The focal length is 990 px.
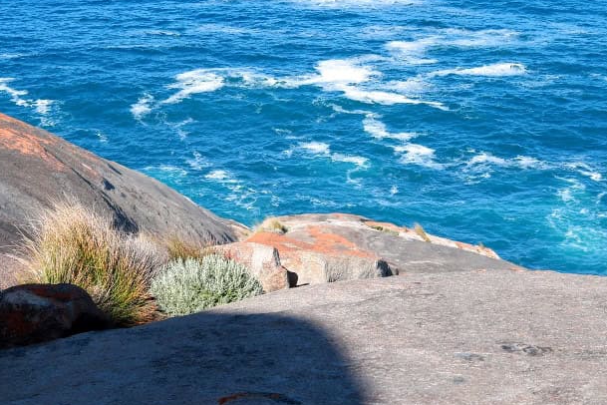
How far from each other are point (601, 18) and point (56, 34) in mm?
34342

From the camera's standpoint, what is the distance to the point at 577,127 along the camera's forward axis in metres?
48.9

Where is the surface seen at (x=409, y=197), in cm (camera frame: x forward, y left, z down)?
(4346, -458, -26)

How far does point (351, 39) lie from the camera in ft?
194

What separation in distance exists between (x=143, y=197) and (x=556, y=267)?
77.4 feet

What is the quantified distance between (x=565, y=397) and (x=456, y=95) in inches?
1778

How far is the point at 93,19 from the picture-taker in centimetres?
6450

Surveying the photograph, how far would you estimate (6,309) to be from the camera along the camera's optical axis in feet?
36.2

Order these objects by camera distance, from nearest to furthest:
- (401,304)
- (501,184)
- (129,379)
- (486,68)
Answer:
(129,379), (401,304), (501,184), (486,68)

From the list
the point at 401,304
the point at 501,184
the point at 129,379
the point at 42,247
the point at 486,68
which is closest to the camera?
the point at 129,379

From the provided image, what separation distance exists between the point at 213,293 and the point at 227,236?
7119mm

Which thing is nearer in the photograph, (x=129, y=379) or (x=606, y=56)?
(x=129, y=379)

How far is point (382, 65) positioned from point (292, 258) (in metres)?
42.4

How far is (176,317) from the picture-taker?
1048 centimetres

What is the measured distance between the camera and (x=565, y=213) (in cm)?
4209

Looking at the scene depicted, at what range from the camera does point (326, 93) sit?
52192 millimetres

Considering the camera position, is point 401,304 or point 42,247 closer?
point 401,304

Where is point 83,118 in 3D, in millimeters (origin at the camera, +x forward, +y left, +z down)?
(50108, 11205, -4277)

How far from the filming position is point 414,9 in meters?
64.6

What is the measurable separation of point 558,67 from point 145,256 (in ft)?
148

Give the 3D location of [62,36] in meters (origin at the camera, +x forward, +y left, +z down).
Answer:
(60.98, 15.03, -10.32)

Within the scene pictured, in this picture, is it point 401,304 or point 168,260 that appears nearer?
point 401,304

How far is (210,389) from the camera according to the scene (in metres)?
8.30
